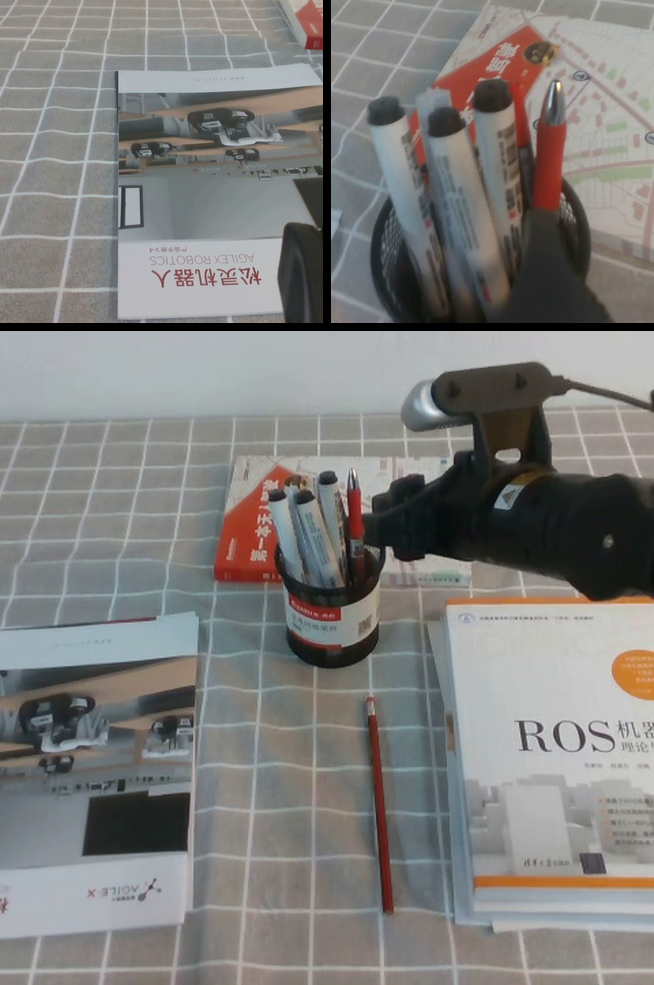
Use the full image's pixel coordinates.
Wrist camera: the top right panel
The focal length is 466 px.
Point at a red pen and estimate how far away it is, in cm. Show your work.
Pixel: (548, 158)
Edge pixels: (536, 145), (563, 146)
Size in the image = sqrt((563 - 536)^2 + (146 - 145)^2) = 27 px
True size: about 1.1 cm
Distance = focal length * true size / size in the image = 466 * 1.1 / 27 = 19.0 cm
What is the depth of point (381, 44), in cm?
44.0
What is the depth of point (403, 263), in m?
0.212
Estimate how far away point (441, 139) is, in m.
0.186
